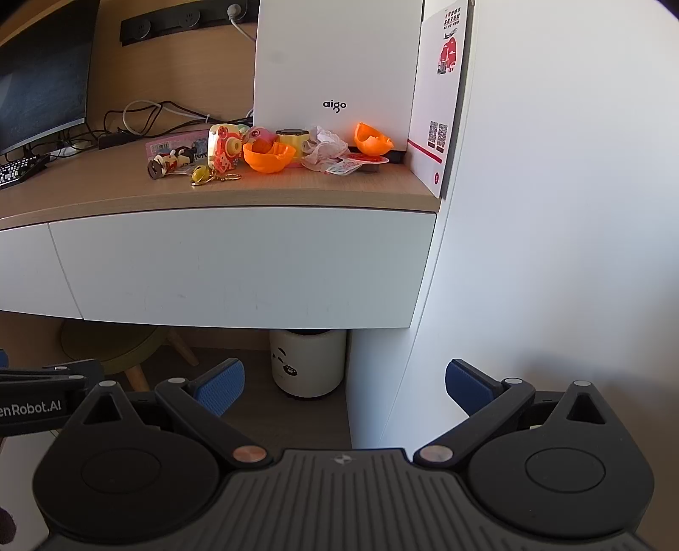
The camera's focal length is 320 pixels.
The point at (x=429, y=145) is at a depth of 29cm.
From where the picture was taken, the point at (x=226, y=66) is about 58cm away.
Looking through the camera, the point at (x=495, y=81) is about 17cm away.
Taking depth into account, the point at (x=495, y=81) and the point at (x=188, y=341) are 115cm apart.
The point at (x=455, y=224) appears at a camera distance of 27cm.
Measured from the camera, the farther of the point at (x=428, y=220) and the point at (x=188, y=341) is the point at (x=188, y=341).
